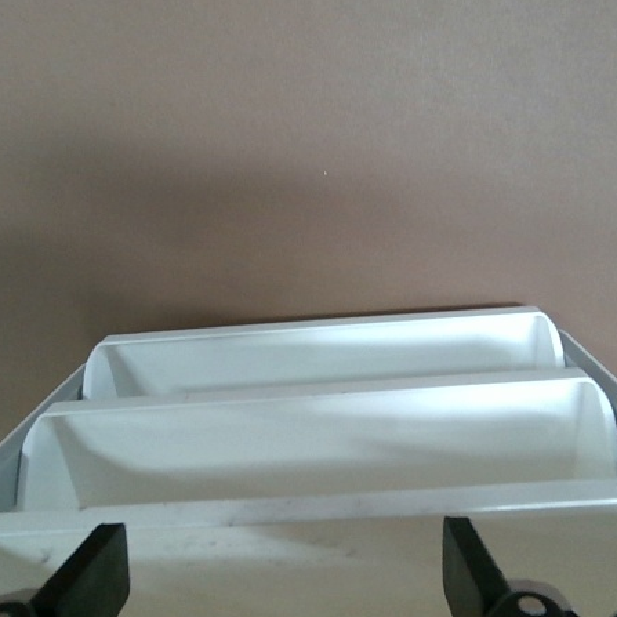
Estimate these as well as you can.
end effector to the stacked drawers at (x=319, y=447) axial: 8 centimetres
